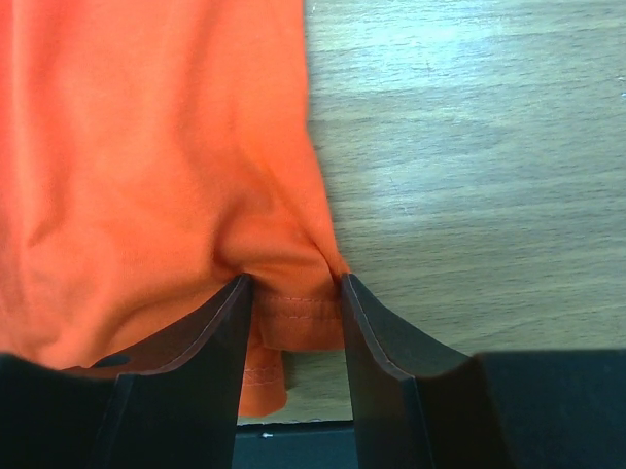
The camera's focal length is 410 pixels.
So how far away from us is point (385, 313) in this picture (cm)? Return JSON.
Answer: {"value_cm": 10.5}
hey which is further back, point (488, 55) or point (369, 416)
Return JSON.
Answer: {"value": "point (488, 55)"}
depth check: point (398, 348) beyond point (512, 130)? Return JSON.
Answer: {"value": false}
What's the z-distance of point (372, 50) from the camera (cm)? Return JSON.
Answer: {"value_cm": 13.4}
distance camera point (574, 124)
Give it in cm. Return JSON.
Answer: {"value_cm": 13.9}
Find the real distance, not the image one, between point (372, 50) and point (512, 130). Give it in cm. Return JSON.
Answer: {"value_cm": 5.6}
